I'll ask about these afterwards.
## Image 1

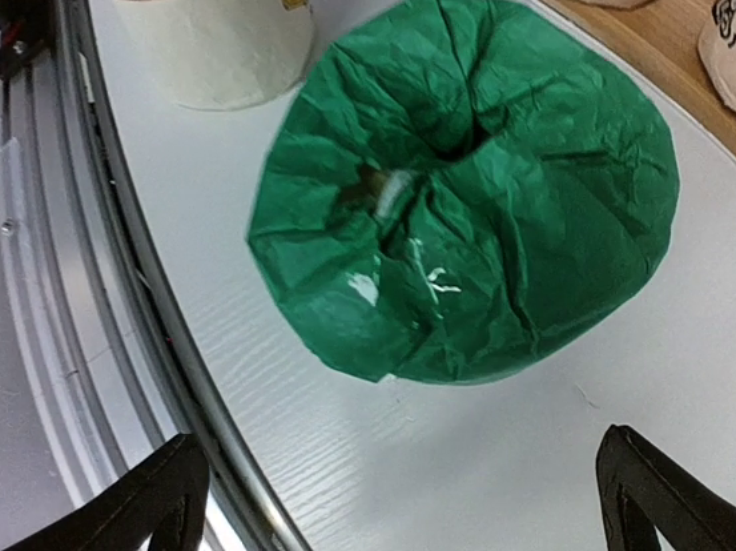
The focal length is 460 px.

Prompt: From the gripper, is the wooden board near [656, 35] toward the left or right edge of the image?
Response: right

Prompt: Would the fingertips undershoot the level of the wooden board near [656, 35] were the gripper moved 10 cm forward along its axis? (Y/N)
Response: Y

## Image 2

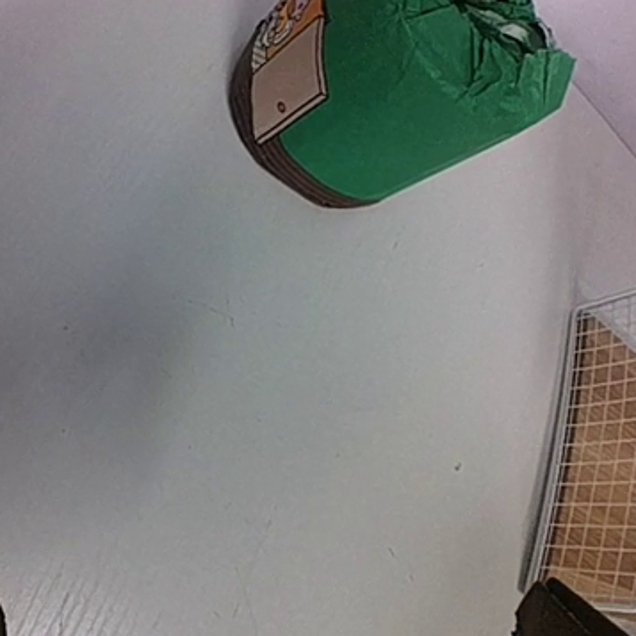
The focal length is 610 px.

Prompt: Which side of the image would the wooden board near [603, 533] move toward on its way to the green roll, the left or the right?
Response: left

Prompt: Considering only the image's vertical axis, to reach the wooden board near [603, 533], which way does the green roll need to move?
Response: down

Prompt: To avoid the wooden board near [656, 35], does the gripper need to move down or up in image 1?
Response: down

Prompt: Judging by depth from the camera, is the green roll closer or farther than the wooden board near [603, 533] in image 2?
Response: closer

